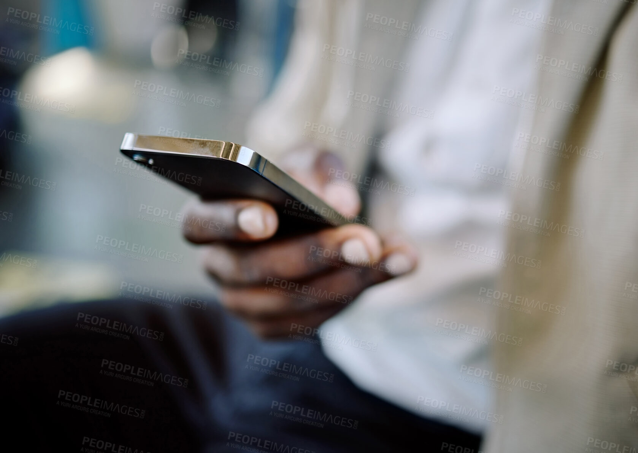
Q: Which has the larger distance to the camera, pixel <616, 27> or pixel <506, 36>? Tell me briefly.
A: Probably pixel <506, 36>.
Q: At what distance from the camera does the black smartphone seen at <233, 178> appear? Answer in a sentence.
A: That's 0.223 meters.
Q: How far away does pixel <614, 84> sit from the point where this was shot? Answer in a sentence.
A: That's 0.221 meters.
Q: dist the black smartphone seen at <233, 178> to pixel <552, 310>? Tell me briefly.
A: Roughly 0.194 meters.
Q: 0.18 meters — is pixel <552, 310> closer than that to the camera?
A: No.
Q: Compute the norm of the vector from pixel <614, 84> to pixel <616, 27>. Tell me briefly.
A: Around 0.032 meters.
